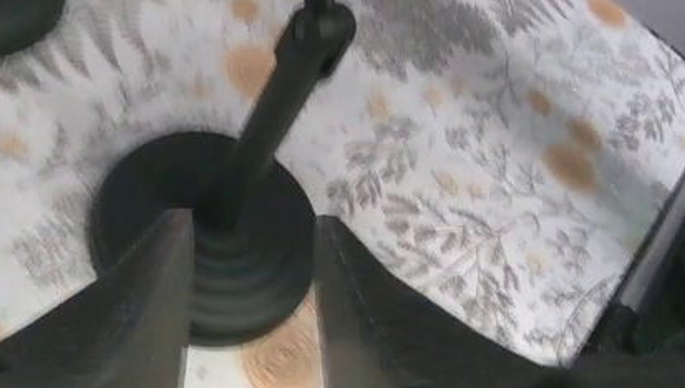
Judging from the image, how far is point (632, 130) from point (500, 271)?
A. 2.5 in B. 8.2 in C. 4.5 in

B. 8.2 in

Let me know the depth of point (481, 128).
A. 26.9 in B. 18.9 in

B. 18.9 in

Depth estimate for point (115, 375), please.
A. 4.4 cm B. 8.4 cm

B. 8.4 cm

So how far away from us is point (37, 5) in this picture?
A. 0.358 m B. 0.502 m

A. 0.358 m

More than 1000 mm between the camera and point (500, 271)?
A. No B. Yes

A. No

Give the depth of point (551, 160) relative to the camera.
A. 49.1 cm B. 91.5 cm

A. 49.1 cm

